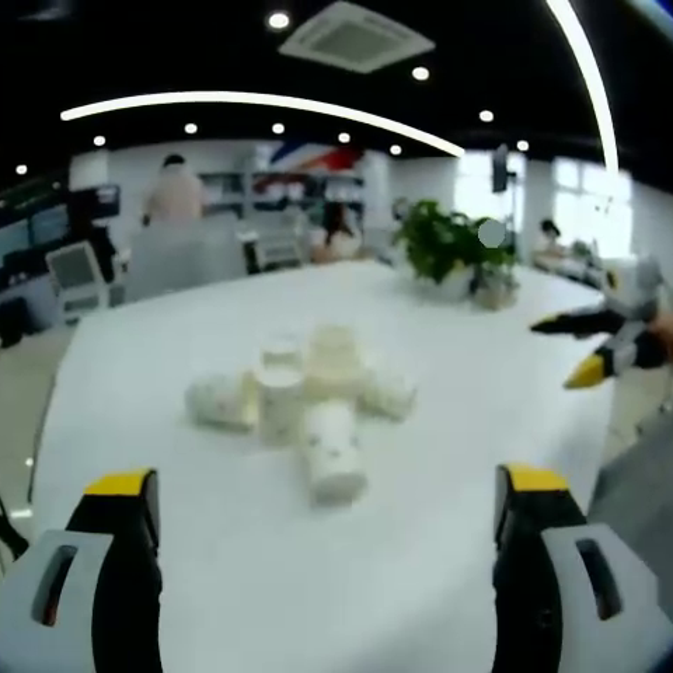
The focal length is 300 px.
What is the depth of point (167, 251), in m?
0.992
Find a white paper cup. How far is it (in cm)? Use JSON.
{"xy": [335, 470], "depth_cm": 24.9}
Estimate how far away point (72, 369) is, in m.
0.500
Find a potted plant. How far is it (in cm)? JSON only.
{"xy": [442, 244], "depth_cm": 75.1}
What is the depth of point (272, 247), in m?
2.957
